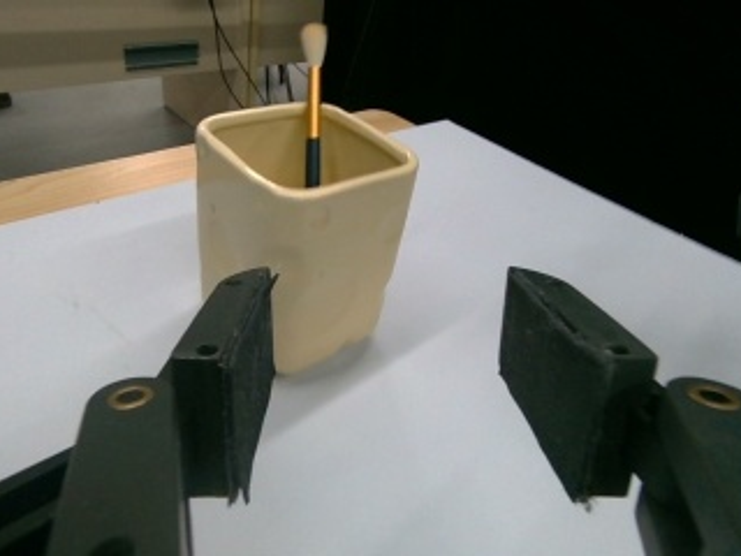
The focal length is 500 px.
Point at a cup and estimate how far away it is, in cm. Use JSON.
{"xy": [320, 232], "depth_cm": 20.0}
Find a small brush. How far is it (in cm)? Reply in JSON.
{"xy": [313, 167], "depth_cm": 25.4}
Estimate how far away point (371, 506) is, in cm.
21.1
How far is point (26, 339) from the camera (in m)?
0.26
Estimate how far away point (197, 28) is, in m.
1.40
